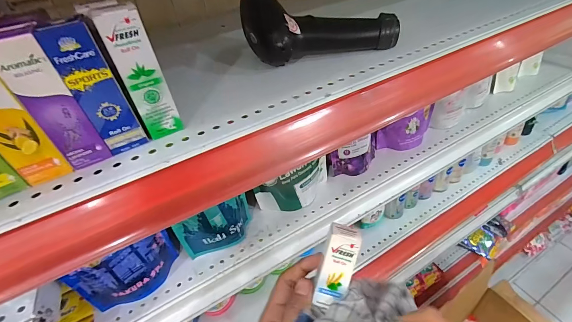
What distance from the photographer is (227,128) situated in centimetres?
24.7

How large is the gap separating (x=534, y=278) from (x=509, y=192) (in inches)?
37.97

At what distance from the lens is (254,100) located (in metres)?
0.273

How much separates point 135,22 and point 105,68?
3.5cm

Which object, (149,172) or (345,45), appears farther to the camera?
(345,45)

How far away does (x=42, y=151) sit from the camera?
211 mm

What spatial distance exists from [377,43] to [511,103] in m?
0.366

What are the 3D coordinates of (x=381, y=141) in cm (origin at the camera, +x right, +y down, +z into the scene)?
(14.9, -3.1, 45.2)

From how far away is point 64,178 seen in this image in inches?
8.72

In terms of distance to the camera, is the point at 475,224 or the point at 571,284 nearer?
the point at 475,224

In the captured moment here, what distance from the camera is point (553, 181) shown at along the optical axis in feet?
3.236

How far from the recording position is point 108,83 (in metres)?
0.207

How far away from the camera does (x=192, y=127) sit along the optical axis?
0.252m

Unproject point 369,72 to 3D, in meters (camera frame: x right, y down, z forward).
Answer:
(0.082, -0.087, 0.287)

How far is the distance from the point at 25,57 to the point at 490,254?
1.037 meters

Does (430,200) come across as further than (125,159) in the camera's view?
Yes

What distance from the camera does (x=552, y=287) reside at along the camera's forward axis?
137.8 cm

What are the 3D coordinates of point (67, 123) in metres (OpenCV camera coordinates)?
(-0.143, -0.025, 0.208)

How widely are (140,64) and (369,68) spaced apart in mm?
203

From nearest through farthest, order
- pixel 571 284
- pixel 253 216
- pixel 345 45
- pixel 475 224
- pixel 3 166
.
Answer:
pixel 3 166
pixel 345 45
pixel 253 216
pixel 475 224
pixel 571 284

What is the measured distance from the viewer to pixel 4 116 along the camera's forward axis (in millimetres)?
191

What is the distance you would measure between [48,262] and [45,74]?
0.123 metres

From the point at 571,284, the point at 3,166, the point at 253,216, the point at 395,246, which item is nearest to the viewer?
the point at 3,166
